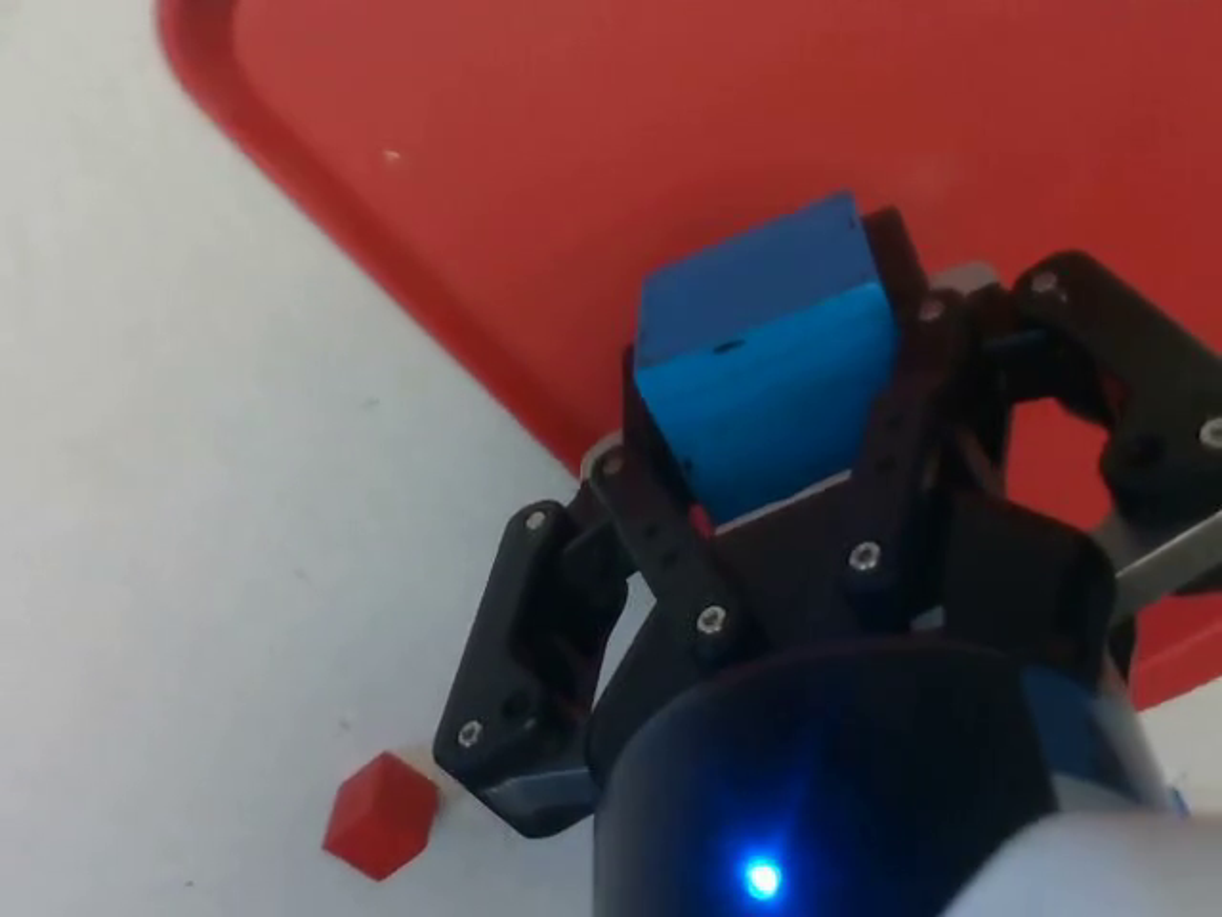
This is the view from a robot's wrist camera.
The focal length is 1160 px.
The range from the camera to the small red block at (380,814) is 42 cm.
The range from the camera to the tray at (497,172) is 33 cm.
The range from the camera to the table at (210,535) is 40 cm.
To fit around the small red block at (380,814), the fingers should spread 4 cm.
